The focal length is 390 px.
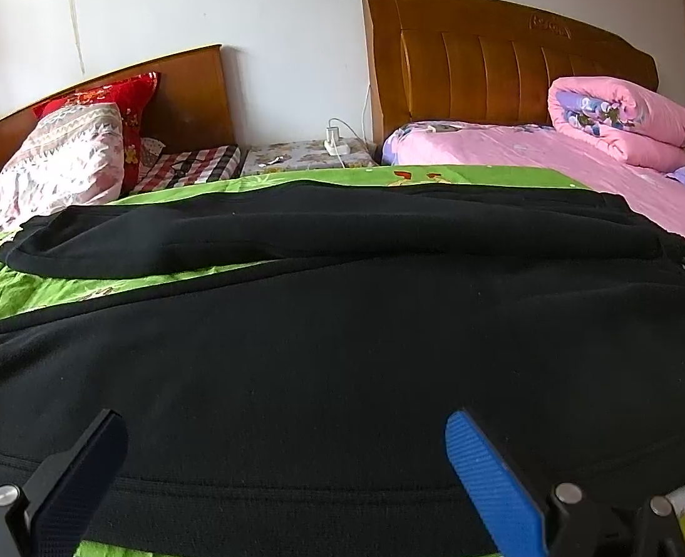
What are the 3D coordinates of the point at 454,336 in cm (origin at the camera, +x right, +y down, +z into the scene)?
(7.6, 3.8, 25.1)

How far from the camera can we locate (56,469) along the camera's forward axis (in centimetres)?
6.3

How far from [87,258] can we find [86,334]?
133 mm

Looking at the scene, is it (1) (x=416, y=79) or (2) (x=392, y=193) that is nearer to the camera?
(2) (x=392, y=193)

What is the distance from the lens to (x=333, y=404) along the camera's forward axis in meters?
0.207

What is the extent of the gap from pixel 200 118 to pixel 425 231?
1471 mm

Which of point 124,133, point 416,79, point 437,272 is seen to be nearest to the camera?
point 437,272

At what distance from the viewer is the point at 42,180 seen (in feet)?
3.309

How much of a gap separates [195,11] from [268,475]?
1.730 metres

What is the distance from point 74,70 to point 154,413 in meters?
1.827

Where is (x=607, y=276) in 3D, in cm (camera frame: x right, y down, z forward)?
(24.6, -0.7, 29.7)

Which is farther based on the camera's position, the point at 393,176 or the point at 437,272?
the point at 393,176

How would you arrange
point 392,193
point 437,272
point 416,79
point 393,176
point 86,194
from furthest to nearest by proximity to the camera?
point 416,79 > point 86,194 > point 393,176 > point 392,193 > point 437,272

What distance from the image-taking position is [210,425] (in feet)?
0.632

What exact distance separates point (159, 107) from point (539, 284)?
1.625 meters

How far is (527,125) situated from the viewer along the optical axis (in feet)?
4.772

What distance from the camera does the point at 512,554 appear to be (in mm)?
64

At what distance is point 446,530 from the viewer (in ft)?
0.468

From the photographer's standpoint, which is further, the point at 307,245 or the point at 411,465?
the point at 307,245

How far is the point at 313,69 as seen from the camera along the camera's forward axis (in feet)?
4.863

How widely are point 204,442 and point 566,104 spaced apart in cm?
175.8

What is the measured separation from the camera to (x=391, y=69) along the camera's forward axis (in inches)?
55.72

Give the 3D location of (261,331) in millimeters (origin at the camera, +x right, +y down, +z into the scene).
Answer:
(-55, 36, 258)
